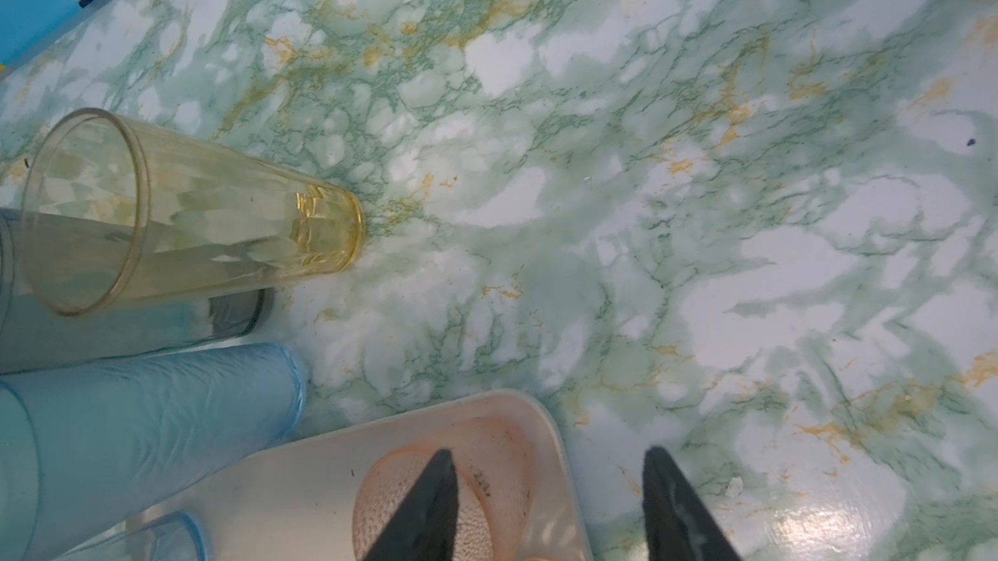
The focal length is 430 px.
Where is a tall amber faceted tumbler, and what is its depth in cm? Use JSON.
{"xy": [160, 216], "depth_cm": 17.8}
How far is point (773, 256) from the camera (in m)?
0.225
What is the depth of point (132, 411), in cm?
21.5
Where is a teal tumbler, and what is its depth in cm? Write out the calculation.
Location: (73, 447)
Opposite edges: (75, 367), (148, 507)
Size in the image = √((148 − 75)² + (507 − 367)²) = 158 px
Physical size ≈ 7.5 cm
Depth = focal length × physical size ÷ size in the image = 430 × 7.5 ÷ 158 = 20.4 cm
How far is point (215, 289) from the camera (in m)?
0.219
